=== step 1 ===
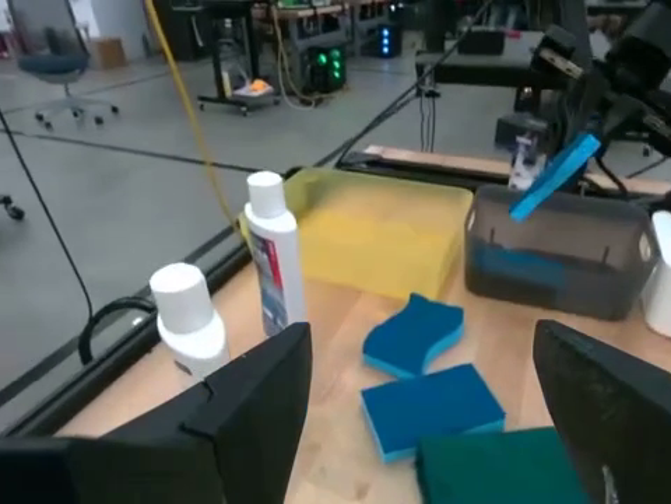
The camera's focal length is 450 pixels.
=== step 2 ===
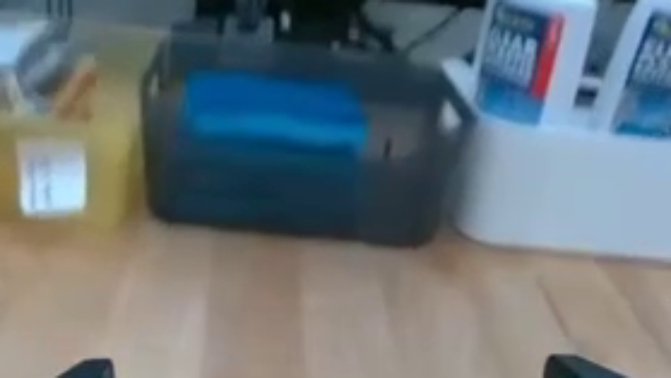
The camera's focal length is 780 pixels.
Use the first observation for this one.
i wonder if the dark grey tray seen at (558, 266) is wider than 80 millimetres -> Yes.
